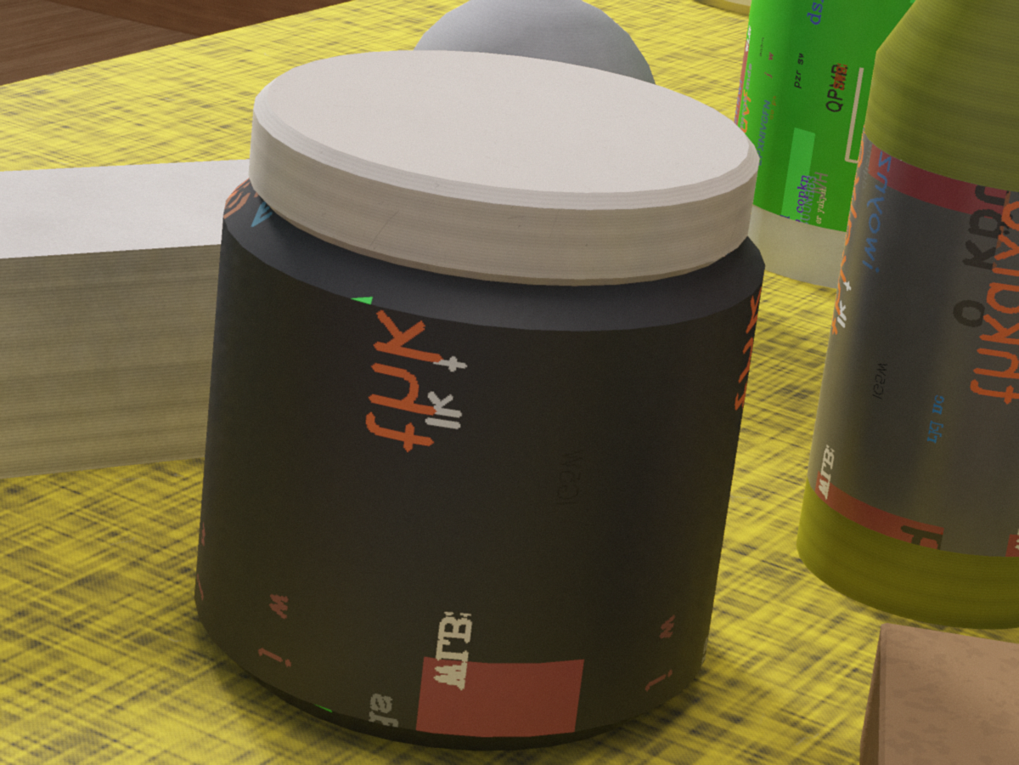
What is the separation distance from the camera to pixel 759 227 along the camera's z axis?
682 millimetres

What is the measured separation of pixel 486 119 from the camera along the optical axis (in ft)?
1.423

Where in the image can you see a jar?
(475, 395)

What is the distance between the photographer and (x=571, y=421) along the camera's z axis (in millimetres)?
411

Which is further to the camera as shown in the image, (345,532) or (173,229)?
(173,229)

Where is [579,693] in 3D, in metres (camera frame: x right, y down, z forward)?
(0.011, 0.050, 0.431)

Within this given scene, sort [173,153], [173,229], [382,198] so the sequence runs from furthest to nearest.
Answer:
[173,153] > [173,229] > [382,198]

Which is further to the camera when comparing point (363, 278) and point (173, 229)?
point (173, 229)

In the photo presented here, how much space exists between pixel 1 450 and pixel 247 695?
0.094 m

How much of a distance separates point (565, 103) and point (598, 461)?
0.067 meters

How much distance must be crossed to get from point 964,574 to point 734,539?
50 millimetres

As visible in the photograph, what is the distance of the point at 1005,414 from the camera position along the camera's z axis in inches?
19.04

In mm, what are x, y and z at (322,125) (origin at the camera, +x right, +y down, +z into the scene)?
(-29, -40, 420)

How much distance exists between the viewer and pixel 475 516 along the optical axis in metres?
0.414

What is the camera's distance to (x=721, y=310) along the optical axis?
42.1 centimetres

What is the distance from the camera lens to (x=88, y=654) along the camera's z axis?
0.452 m

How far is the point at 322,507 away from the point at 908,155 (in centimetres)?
13.0

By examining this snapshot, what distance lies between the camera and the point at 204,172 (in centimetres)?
55.8
